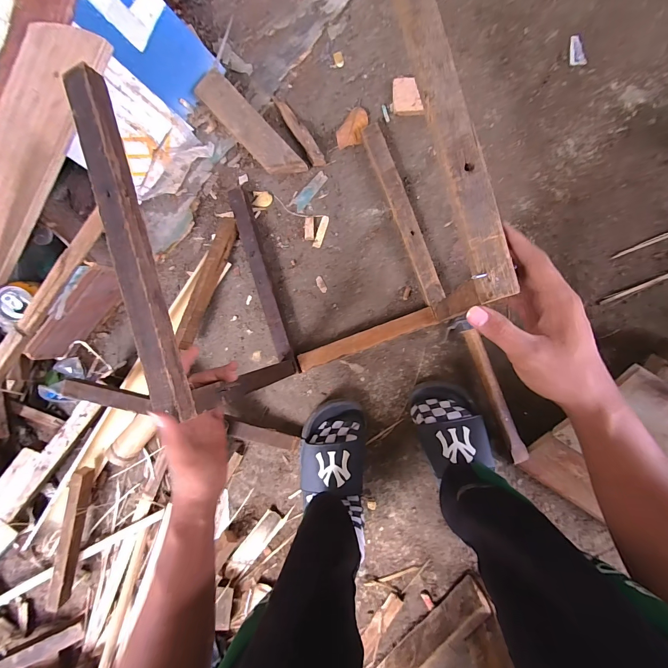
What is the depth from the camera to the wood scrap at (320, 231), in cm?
58.8
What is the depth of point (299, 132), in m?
0.570
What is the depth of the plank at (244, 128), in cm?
57.4
